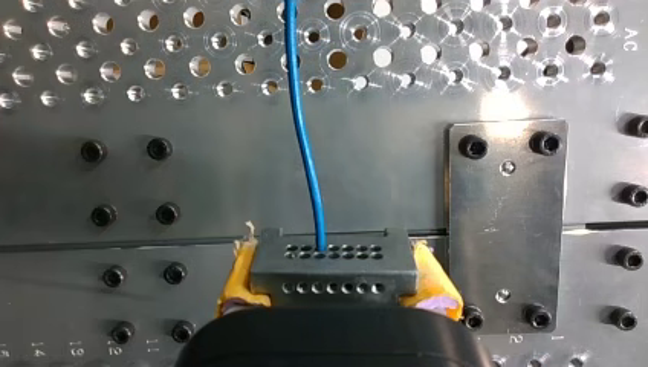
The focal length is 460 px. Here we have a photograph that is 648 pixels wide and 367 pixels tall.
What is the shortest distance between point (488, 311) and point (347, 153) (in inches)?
3.95

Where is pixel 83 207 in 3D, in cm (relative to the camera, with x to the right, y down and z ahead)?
(-11.5, 0.5, 21.9)

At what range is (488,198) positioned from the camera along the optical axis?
207mm

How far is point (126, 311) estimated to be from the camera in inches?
9.06

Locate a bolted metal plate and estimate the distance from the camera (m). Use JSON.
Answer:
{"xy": [508, 230], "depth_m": 0.210}

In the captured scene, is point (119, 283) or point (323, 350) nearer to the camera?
point (323, 350)

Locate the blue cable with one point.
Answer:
(306,144)

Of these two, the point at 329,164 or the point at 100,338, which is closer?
the point at 329,164

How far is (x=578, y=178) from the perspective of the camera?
0.21 metres

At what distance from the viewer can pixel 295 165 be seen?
0.21 m

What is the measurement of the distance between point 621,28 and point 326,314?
0.19 metres

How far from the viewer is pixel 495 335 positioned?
8.92 inches

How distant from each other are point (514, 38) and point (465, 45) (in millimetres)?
20

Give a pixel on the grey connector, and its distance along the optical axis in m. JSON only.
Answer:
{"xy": [332, 268], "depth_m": 0.112}

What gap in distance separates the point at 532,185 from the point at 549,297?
55mm

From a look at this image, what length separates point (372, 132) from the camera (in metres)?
0.21

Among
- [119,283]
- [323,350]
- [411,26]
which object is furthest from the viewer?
[119,283]

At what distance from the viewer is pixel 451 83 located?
0.20 m

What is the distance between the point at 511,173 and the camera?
0.20 m

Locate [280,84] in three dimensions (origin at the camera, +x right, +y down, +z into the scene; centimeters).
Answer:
(-2.0, -4.9, 20.3)
